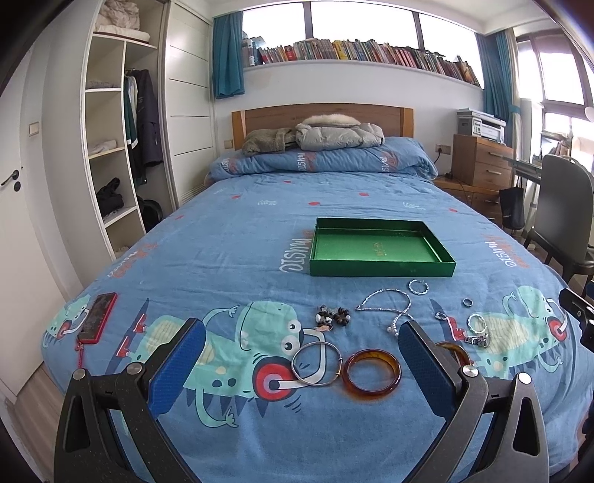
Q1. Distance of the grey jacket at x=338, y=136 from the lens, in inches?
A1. 51.8 in

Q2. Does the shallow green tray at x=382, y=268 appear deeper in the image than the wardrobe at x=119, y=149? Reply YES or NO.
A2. NO

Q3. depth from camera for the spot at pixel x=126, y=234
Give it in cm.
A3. 117.3 cm

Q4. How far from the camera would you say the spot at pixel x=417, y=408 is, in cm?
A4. 19.9 cm

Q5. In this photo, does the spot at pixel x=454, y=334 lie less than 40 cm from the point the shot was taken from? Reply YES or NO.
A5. YES

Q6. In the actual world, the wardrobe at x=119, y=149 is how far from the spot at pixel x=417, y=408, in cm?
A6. 154.6 cm

